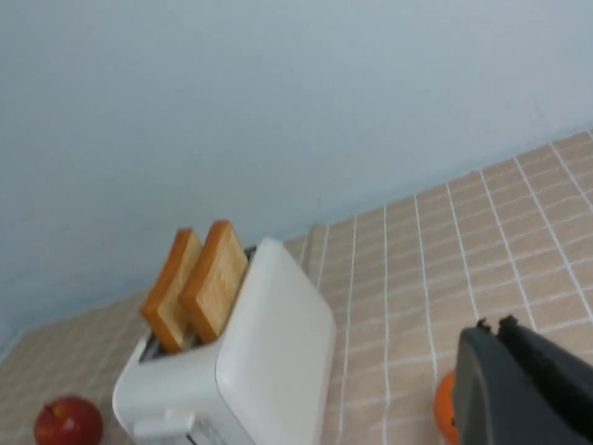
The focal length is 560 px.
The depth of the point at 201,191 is 91.8 cm.
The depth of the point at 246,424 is 42.5 cm.
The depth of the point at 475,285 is 60.8 cm.
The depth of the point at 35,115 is 87.9 cm.
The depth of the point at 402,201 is 84.6 cm.
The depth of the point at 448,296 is 61.5 cm.
